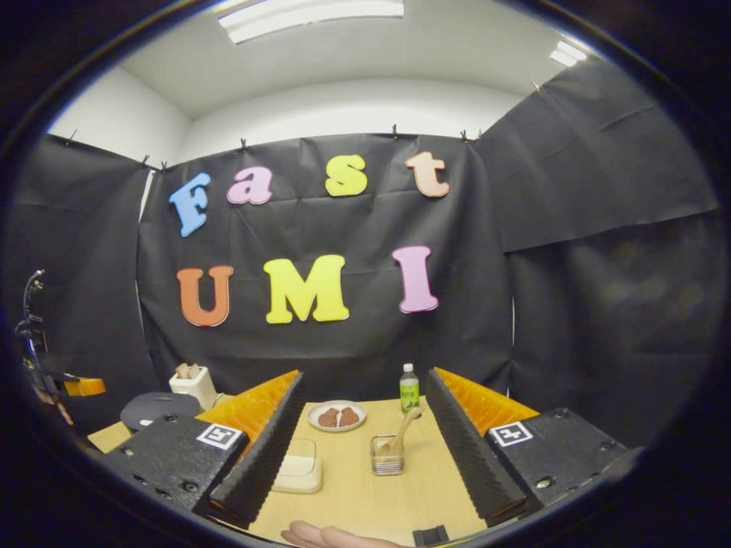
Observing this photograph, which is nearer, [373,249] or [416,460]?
[416,460]

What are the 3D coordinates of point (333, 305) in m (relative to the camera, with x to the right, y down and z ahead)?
(-0.137, 0.152, 1.024)

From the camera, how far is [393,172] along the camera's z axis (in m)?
1.160

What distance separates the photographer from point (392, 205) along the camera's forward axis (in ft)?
3.637

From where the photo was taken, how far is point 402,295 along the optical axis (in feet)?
3.359

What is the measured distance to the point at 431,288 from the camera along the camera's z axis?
3.375 feet

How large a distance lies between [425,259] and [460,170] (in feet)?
2.096

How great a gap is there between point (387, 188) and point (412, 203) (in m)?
0.154

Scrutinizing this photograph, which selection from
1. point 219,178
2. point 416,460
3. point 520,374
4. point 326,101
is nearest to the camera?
point 416,460

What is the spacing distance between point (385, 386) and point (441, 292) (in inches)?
20.84

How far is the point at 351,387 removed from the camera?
3.138ft

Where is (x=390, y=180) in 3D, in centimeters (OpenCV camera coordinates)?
(12.6, -53.4, 114.8)

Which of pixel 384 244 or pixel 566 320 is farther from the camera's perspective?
pixel 384 244

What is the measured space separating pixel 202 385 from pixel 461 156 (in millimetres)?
1790

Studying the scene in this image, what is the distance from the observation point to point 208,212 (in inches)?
40.10

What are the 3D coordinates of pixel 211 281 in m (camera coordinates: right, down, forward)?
(-0.713, 0.038, 0.969)

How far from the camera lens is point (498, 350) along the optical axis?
0.975 meters

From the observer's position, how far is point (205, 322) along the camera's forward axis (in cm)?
93.4

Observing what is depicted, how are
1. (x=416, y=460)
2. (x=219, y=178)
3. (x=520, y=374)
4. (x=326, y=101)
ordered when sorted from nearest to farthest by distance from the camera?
(x=416, y=460) < (x=520, y=374) < (x=219, y=178) < (x=326, y=101)

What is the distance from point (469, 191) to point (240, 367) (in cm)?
149.0

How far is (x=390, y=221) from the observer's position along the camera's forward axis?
43.01 inches

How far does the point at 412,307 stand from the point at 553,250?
66.7 centimetres

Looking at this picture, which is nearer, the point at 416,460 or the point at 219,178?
the point at 416,460
